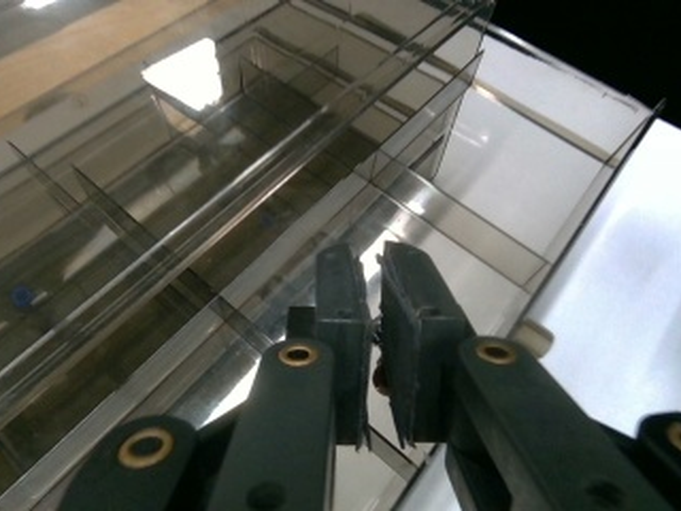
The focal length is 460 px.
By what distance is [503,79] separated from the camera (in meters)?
0.320

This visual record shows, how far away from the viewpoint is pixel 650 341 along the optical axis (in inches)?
8.84

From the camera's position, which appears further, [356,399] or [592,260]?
[592,260]

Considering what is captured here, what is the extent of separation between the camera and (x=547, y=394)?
2.51 inches

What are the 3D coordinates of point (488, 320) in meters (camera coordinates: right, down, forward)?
(0.071, 0.031, 0.224)

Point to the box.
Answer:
(190, 213)

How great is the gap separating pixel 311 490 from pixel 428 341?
0.114ft

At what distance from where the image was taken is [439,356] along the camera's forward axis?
0.078 meters

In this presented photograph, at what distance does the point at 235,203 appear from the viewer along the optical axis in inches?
4.98

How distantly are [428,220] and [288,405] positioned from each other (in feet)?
0.662

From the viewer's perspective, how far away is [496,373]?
68 mm

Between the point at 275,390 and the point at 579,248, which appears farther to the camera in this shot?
the point at 579,248

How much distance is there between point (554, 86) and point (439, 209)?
14.2 centimetres

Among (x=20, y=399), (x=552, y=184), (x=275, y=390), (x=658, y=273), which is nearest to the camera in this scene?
(x=275, y=390)

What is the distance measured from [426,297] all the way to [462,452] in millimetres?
26

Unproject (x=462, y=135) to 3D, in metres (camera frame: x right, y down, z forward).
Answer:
(0.075, -0.075, 0.289)

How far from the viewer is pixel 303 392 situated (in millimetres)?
65

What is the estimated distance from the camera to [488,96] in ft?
1.016
